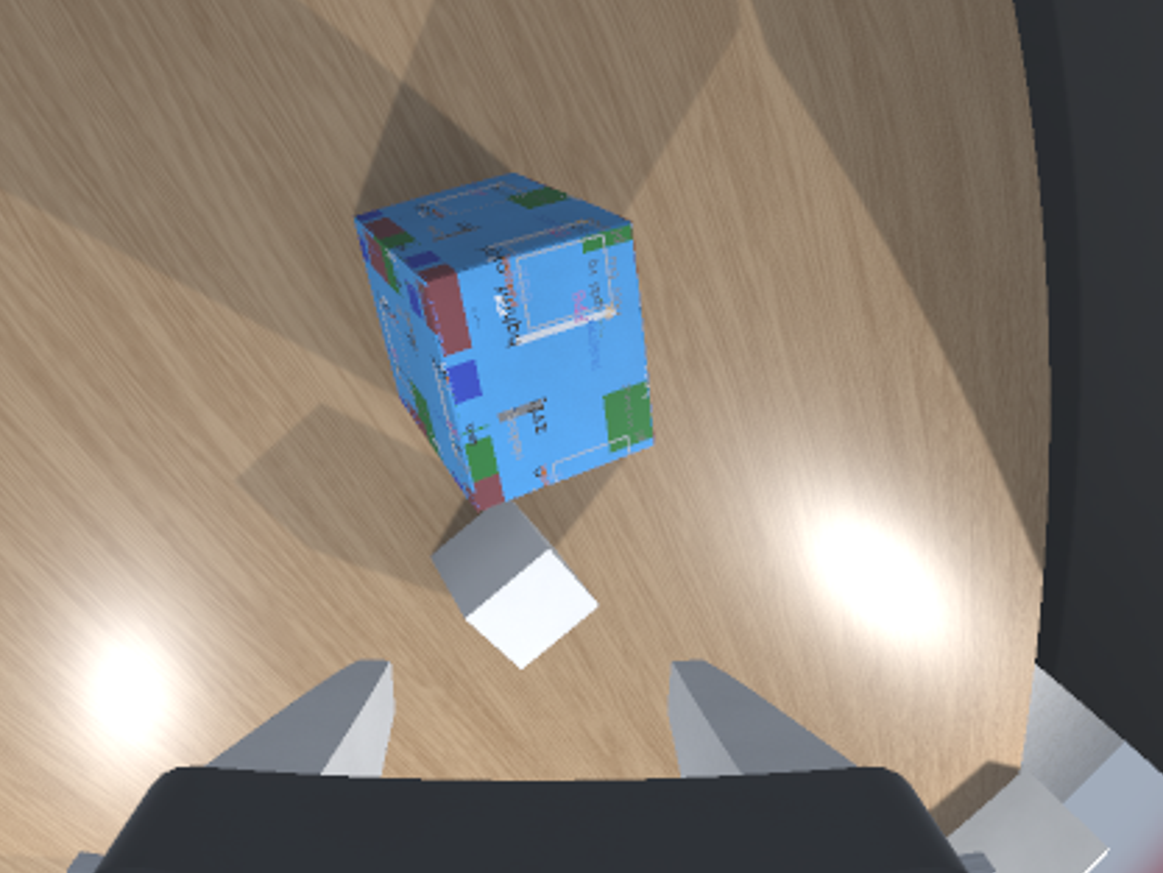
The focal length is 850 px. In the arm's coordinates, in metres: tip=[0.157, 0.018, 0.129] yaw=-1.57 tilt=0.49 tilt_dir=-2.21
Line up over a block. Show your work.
Block: pixel (511, 584)
Going straight down, the gripper lands at: (335, 356)
Error right in the image ≈ 0.055 m
Error up in the image ≈ -0.095 m
Image right, in the arm's axes = (cos(yaw), sin(yaw)) = (cos(-1.57), sin(-1.57)) = (0.001, -1.000)
Image up, in the arm's axes = (-sin(yaw), cos(yaw)) = (1.000, 0.001)
Move = error right * image right + error up * image up = 0.055 * (0.001, -1.000) + (-0.095) * (1.000, 0.001) = (-0.095, -0.055) m
New position = tip + move = (0.157, 0.018) + (-0.095, -0.055) = (0.062, -0.037) m
Distance to move = sqrt((-0.095)^2 + (-0.055)^2) = 0.110 m
Lined up already (within 0.02 m)? 0.110 >= 0.02, so no
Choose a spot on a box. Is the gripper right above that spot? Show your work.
Box: pixel (511, 330)
Going straight down, the gripper lands at: (335, 356)
Error right in the image ≈ 0.037 m
Error up in the image ≈ 0.037 m
Image right, in the arm's axes = (cos(yaw), sin(yaw)) = (cos(-1.57), sin(-1.57)) = (0.001, -1.000)
Image up, in the arm's axes = (-sin(yaw), cos(yaw)) = (1.000, 0.001)
Move = error right * image right + error up * image up = 0.037 * (0.001, -1.000) + 0.037 * (1.000, 0.001) = (0.037, -0.037) m
New position = tip + move = (0.157, 0.018) + (0.037, -0.037) = (0.194, -0.019) m
Distance to move = sqrt(0.037^2 + (-0.037)^2) = 0.052 m
Lined up (within 0.02 m)? 0.052 >= 0.02, so no
